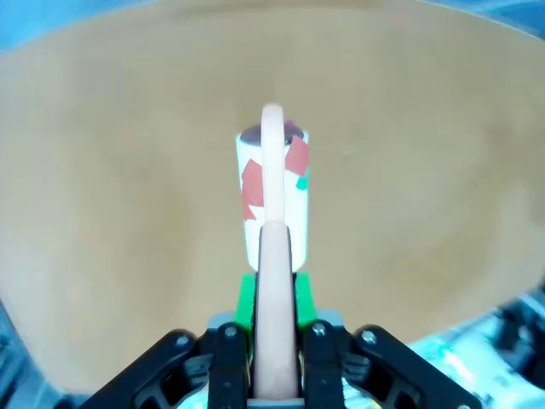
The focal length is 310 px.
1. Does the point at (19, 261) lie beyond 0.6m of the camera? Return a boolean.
False
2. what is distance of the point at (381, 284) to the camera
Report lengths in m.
0.459
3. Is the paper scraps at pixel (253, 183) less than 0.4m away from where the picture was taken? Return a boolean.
True
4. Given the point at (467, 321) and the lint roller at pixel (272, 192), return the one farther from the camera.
point at (467, 321)
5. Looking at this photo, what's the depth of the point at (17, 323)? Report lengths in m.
0.371
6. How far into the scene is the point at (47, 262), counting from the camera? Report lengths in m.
0.357
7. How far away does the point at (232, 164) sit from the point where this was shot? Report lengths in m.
0.366
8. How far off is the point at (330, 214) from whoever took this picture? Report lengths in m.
0.408
